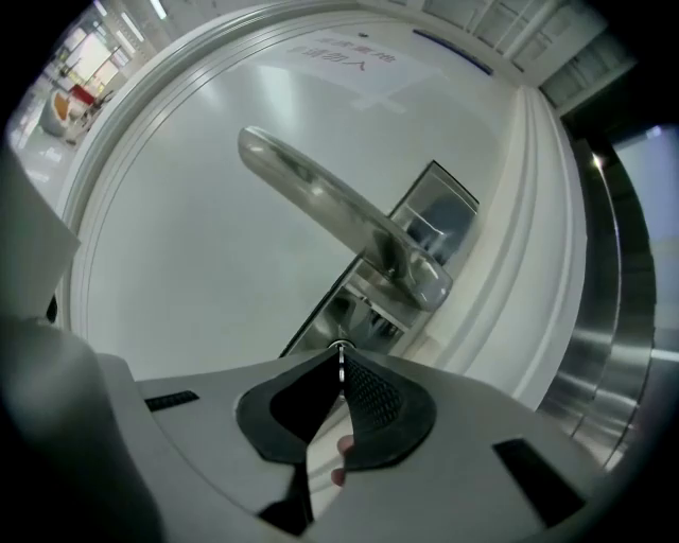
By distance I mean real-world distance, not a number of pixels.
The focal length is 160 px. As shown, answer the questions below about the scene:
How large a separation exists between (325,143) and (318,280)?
0.438 feet

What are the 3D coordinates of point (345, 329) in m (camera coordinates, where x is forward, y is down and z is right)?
(0.117, 0.045, 0.003)

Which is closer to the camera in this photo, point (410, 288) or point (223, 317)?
point (410, 288)

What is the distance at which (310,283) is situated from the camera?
5.04 inches

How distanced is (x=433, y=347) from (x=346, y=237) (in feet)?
0.346

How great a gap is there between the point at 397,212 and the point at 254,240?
0.126 metres

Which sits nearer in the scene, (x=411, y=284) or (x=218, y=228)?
(x=411, y=284)

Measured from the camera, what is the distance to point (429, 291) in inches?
2.59

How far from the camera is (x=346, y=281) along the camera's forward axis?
4.58 inches

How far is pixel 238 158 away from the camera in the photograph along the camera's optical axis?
130 millimetres

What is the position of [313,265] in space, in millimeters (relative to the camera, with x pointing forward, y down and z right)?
(129, -4, -23)

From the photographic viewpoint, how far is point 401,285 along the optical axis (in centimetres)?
6.7

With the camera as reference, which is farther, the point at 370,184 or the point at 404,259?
the point at 370,184

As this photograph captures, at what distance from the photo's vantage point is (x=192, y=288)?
0.124 m

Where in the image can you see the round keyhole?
(340, 345)

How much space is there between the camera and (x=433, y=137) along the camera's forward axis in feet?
0.448

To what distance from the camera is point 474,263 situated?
0.387 ft

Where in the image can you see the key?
(341, 366)

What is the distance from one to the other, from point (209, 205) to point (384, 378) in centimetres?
20.3
